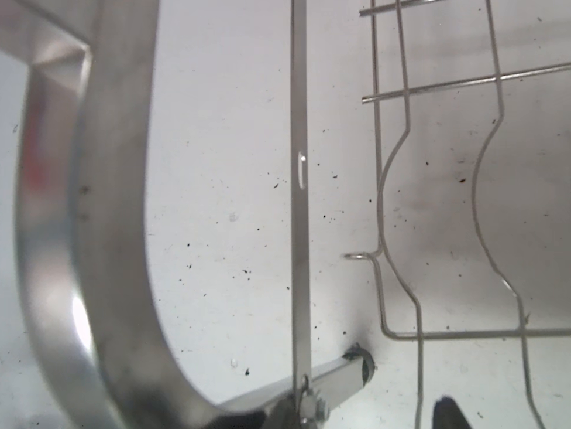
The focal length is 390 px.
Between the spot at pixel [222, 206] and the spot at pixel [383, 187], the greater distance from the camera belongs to the spot at pixel [222, 206].
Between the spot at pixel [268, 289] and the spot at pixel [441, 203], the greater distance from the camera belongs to the spot at pixel [268, 289].
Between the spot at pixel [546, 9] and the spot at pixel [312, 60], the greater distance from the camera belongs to the spot at pixel [312, 60].
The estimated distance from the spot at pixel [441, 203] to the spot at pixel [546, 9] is 104 mm.
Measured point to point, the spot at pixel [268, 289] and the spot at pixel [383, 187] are 77 mm apart.
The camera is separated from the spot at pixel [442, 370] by 170 mm.
